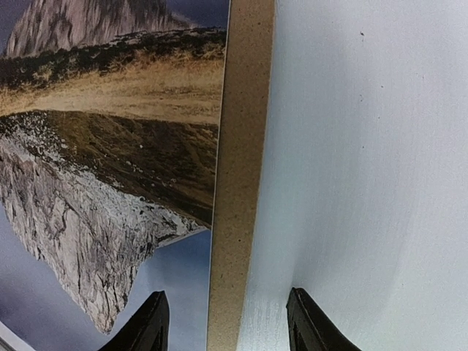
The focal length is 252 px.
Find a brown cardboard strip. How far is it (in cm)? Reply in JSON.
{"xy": [241, 146], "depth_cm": 8.3}
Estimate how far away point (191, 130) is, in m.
0.085
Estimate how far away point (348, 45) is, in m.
0.071
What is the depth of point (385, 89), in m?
0.071
